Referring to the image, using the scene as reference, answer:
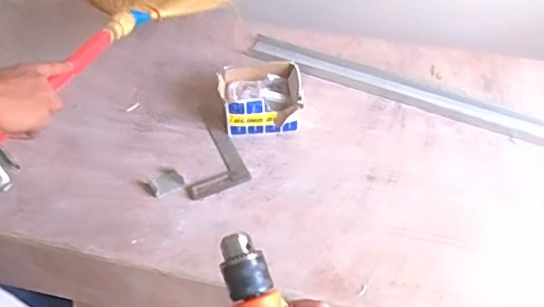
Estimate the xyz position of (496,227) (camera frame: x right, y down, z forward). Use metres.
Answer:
(0.347, 0.114, 0.832)

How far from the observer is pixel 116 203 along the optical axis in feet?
2.819

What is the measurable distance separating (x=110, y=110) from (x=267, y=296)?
2.231 feet

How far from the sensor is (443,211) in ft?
2.782

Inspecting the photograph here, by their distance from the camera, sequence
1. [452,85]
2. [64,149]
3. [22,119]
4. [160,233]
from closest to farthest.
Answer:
[22,119], [160,233], [64,149], [452,85]

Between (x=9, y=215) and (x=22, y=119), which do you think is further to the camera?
(x=9, y=215)

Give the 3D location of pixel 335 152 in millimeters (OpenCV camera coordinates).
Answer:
(109, -2, 930)

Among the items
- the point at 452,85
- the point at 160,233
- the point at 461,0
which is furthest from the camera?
the point at 461,0

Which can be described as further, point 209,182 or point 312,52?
point 312,52

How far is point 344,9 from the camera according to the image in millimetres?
1935

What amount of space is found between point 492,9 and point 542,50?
0.268 metres

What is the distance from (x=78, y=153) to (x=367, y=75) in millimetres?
545

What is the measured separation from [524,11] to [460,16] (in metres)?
0.233

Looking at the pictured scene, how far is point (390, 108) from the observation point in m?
0.992

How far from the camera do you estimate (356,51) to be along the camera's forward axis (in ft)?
3.655

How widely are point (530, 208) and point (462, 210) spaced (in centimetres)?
11.1

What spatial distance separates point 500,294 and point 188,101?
611mm

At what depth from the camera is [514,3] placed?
1.687 meters

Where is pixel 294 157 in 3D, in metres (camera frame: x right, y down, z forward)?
(0.038, 0.007, 0.926)

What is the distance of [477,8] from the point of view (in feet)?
5.914

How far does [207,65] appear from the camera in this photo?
3.538 ft

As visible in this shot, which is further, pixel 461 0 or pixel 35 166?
pixel 461 0

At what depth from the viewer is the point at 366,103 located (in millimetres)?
1002
